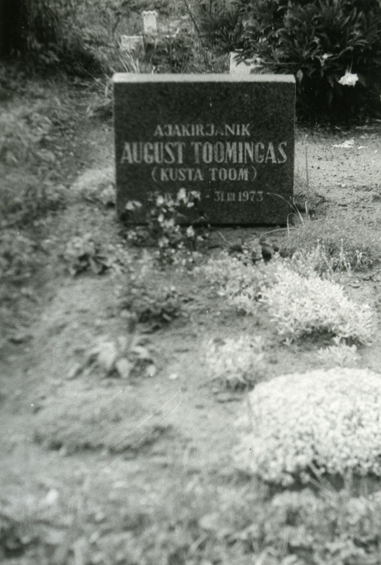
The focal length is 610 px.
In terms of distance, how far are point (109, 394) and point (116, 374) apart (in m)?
0.17

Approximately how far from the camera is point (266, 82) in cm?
454

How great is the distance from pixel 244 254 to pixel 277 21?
141 inches

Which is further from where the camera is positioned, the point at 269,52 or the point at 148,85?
the point at 269,52

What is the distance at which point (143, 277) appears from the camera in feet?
13.1

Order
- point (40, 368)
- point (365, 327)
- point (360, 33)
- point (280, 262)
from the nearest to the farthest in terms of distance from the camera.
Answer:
point (40, 368)
point (365, 327)
point (280, 262)
point (360, 33)

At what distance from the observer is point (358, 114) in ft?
23.5

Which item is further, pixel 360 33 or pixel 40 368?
pixel 360 33

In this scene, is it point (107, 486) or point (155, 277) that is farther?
point (155, 277)

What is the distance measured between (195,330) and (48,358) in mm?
949

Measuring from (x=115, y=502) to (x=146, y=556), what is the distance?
26 centimetres

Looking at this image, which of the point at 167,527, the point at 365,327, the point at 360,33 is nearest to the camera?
the point at 167,527

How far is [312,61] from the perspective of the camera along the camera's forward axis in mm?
6531

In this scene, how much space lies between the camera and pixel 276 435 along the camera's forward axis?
106 inches

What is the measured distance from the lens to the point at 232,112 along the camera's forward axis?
4.57 meters

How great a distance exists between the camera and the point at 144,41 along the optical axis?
20.9 ft

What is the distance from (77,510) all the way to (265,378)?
129 cm

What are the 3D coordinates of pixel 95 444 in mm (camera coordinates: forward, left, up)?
(2656, 417, -709)

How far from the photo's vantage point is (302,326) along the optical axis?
367 cm

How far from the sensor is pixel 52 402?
9.26 ft

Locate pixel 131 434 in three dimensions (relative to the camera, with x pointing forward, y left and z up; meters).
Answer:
(2.73, 0.26, -0.68)

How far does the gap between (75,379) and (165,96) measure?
242cm

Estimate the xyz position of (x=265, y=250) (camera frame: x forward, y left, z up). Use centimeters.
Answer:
(445, -55, 23)
